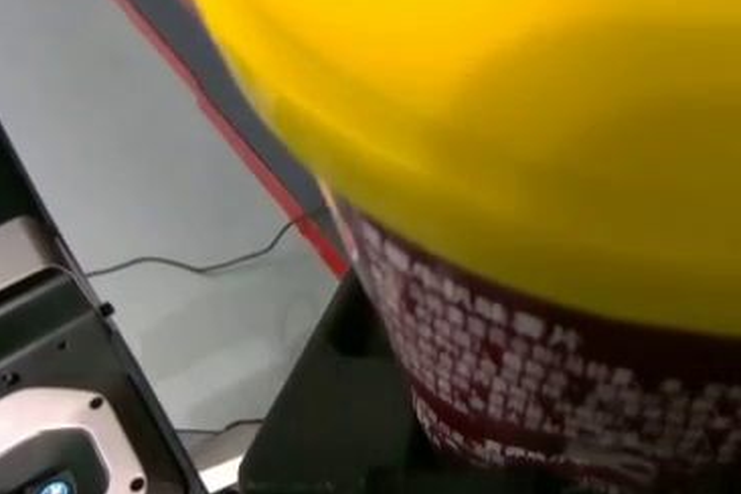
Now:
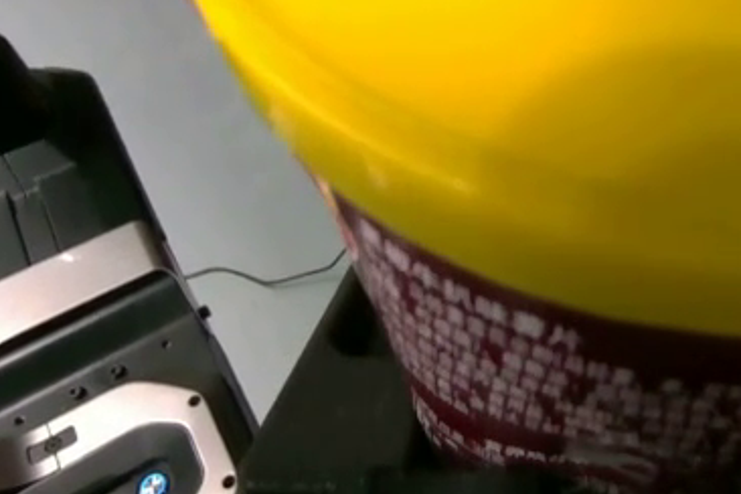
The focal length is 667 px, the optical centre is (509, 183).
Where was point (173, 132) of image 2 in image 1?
[88, 118]
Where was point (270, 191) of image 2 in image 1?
[198, 175]
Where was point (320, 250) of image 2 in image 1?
[255, 233]
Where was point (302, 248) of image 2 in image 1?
[236, 232]
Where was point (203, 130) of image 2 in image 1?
[121, 115]
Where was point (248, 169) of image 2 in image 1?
[173, 153]
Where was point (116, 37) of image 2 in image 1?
[17, 19]
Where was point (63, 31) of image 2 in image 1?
out of view
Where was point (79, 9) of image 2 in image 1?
out of view
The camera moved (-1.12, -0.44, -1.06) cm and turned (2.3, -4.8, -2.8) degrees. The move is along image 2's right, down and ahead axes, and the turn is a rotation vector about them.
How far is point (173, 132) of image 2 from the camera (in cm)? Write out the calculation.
Match in image 1: (88, 118)
Lens distortion: small
Without the rotation = (88, 118) rotated by (-2.3, 4.8, 2.8) degrees = (166, 129)
Disparity in x = 166 - 173 = -7 px, too small to triangulate
Depth ≈ 160.9 cm
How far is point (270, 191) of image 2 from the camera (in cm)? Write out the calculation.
Match in image 1: (198, 175)
Lens distortion: small
Without the rotation = (198, 175) rotated by (-2.3, 4.8, 2.8) degrees = (264, 188)
Disparity in x = 264 - 270 = -6 px, too small to triangulate
Depth ≈ 148.5 cm
